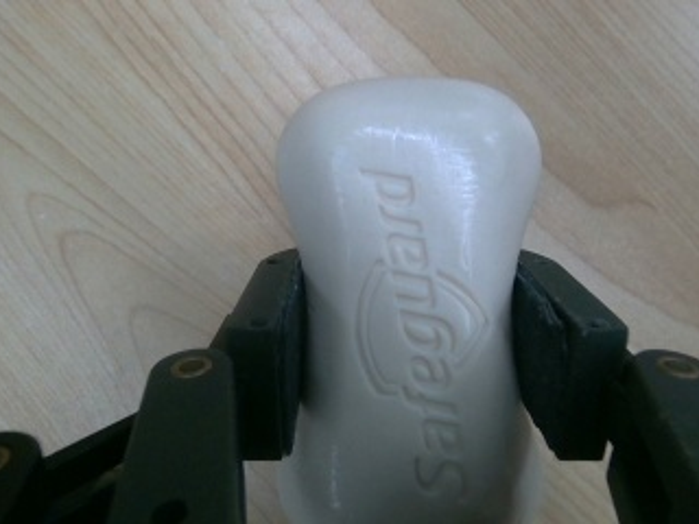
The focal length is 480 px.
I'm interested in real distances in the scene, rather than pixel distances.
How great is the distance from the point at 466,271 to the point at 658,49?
0.389 ft

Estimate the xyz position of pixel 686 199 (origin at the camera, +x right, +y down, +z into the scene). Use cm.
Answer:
(9.8, -1.8, 13.3)

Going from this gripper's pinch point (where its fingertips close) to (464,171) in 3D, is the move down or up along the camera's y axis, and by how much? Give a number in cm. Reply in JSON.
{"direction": "up", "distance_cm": 2.0}

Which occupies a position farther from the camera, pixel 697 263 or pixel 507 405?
pixel 697 263

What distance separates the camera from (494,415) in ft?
0.233

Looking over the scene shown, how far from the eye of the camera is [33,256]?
0.138 meters

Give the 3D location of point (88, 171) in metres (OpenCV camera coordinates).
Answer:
(-0.075, -0.026, 0.139)

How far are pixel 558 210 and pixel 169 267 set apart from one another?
0.112 meters

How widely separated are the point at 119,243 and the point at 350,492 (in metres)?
0.102

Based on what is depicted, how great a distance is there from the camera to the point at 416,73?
13.8 centimetres

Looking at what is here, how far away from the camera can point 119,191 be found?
0.454ft

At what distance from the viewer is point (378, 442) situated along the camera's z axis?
70 millimetres

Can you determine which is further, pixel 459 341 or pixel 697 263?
pixel 697 263

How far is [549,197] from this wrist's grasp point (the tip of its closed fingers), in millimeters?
56

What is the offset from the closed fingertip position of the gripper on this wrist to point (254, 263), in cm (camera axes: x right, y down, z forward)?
(-4.0, -0.6, 2.4)

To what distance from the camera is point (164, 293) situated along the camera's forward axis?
0.136 m

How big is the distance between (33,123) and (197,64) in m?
0.051

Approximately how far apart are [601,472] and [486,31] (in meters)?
0.131

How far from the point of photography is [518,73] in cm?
13.7

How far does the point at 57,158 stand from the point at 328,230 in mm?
108

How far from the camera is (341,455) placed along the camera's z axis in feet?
0.234

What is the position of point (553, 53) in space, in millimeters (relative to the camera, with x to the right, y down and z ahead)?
(60, -62, 137)

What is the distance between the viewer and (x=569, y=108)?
13.6cm

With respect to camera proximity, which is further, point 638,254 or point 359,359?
point 638,254

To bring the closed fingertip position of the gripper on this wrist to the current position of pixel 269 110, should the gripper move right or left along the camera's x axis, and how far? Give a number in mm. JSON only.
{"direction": "left", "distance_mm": 36}
